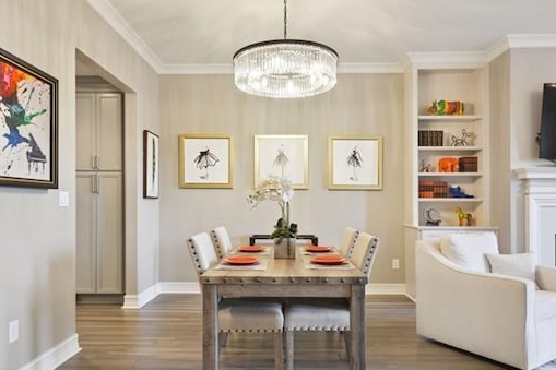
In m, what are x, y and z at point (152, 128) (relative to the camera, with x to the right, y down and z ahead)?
(-1.46, -0.66, 4.85)

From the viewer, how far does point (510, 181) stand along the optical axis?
418cm

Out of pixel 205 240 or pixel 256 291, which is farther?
pixel 205 240

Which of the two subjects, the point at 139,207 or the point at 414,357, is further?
the point at 139,207

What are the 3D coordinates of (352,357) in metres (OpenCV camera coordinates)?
(0.40, 0.92, 2.20)

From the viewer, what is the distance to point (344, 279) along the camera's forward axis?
220 cm

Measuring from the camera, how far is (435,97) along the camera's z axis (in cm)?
502

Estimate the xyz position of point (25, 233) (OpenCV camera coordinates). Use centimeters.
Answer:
(-148, 28, 243)

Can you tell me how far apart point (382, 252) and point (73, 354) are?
3399 millimetres

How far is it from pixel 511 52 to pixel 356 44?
155cm

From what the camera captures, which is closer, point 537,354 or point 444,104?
point 537,354

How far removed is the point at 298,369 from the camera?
2705 millimetres

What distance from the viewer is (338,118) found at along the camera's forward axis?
503 centimetres

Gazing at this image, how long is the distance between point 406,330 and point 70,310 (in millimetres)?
2694

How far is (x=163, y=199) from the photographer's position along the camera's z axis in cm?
506

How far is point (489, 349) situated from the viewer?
2.80 metres

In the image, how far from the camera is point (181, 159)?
5038 millimetres

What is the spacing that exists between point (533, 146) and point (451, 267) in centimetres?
195

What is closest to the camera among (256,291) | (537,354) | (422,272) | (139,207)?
(256,291)

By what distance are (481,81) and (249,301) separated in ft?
12.7

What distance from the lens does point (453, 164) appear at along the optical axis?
4865mm

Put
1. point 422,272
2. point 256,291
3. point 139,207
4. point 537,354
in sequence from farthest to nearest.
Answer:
point 139,207 > point 422,272 > point 537,354 > point 256,291

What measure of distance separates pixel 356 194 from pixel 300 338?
2.17 metres
